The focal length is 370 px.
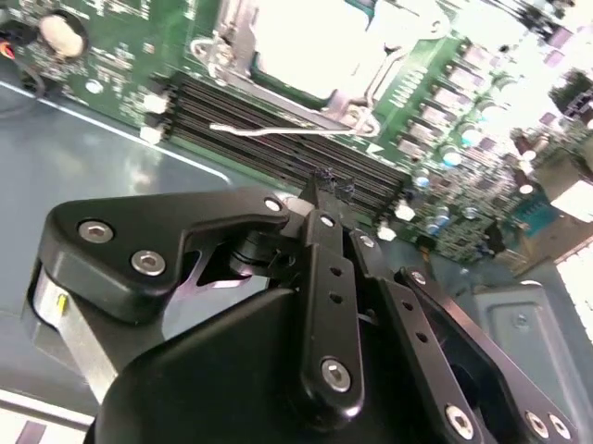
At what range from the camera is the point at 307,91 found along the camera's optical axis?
0.18 m

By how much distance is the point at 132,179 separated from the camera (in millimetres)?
197

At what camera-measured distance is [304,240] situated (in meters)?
0.11

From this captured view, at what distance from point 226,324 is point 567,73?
183 millimetres

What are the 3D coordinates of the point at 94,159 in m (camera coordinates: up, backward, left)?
(0.032, -0.195, 0.107)

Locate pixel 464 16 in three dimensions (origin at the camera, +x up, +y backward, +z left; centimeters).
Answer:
(8.6, -15.3, -7.1)

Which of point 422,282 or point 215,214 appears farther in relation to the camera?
point 422,282

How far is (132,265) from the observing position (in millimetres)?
69

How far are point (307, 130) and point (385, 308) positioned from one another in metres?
0.13

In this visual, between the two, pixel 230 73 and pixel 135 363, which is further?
pixel 230 73

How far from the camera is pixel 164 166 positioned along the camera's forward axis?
0.693ft

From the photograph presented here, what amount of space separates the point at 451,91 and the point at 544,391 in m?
0.14

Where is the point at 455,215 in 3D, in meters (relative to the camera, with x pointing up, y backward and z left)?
(0.003, -0.226, -0.099)

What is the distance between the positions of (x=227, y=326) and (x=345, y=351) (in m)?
0.02

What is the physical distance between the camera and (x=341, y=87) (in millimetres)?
175

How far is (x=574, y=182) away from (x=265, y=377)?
176mm

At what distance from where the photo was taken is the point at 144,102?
0.674 feet

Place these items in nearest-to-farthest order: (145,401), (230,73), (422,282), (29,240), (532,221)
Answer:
(145,401) → (422,282) → (29,240) → (230,73) → (532,221)

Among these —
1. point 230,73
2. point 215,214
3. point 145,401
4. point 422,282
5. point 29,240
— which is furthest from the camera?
point 230,73

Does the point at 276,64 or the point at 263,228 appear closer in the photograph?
the point at 263,228

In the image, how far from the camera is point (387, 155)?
20.5cm

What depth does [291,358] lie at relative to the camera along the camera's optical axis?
6.7cm

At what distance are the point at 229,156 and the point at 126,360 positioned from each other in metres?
0.17
